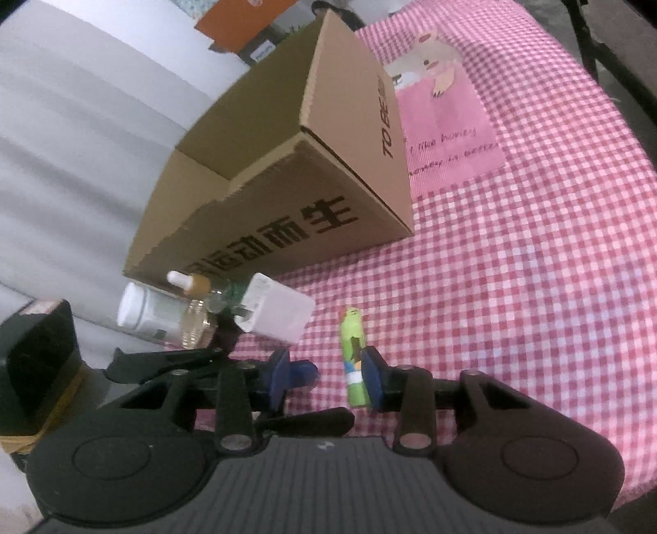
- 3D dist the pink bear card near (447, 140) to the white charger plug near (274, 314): 7.7 inches.
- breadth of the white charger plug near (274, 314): 2.2 inches.
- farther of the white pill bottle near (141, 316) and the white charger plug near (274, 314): The white pill bottle.
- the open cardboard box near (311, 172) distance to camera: 6.4 inches.
